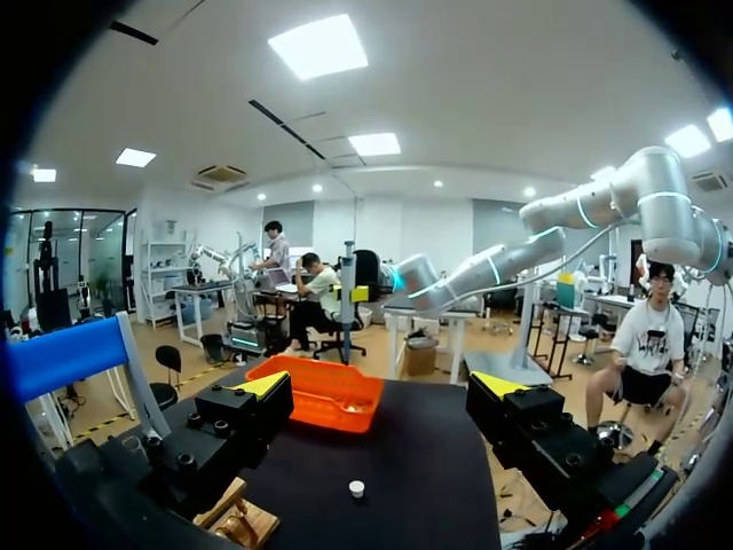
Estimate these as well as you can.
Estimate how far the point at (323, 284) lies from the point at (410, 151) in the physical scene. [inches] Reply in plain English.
The estimated distance from the point at (323, 284) to the point at (410, 151) is 87.1 in.

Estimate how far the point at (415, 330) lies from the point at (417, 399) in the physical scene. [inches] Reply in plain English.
The estimated distance from the point at (415, 330) to the point at (417, 399) is 97.5 in.

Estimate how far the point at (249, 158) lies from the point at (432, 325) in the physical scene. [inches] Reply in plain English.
The estimated distance from the point at (249, 158) to the point at (432, 325) is 139.2 in.

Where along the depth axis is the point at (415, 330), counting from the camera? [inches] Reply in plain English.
The point at (415, 330) has a depth from the camera of 117.9 in.

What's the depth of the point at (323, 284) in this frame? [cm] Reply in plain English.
The depth of the point at (323, 284) is 243.0 cm.

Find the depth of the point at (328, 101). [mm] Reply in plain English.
The point at (328, 101) sits 1787 mm from the camera.

